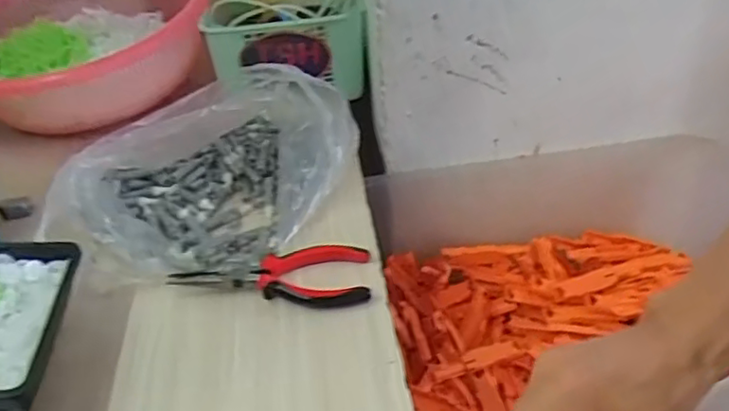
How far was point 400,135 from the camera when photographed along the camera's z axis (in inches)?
28.06

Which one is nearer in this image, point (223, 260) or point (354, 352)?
point (354, 352)

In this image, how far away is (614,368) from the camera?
0.332 metres

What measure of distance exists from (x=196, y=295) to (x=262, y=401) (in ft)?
0.380

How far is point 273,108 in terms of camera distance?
0.624 m

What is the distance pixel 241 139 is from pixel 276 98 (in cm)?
7.2

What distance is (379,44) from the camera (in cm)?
64.9

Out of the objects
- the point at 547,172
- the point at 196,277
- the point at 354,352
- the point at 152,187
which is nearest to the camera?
the point at 354,352

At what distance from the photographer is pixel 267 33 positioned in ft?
2.251

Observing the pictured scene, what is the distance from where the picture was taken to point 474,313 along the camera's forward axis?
781mm

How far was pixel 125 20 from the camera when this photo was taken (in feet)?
2.762

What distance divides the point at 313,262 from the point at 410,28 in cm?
27.5

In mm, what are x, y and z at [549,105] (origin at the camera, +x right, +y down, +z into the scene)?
(213, -115, 718)

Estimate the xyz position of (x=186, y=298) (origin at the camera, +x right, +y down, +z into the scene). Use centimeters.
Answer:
(-14.3, 7.5, 50.0)

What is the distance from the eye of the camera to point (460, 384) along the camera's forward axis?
2.313 ft

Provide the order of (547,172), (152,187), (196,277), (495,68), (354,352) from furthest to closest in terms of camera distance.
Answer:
(547,172) > (495,68) > (152,187) > (196,277) > (354,352)

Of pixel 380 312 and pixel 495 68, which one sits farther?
pixel 495 68

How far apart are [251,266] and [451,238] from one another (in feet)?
1.101

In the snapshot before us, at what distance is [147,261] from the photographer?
1.701 feet

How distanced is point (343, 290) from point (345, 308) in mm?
14

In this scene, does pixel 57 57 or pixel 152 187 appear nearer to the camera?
pixel 152 187

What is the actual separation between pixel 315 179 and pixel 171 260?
0.483 ft

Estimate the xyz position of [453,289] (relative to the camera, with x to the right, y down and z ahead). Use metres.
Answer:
(0.110, 0.104, 0.777)
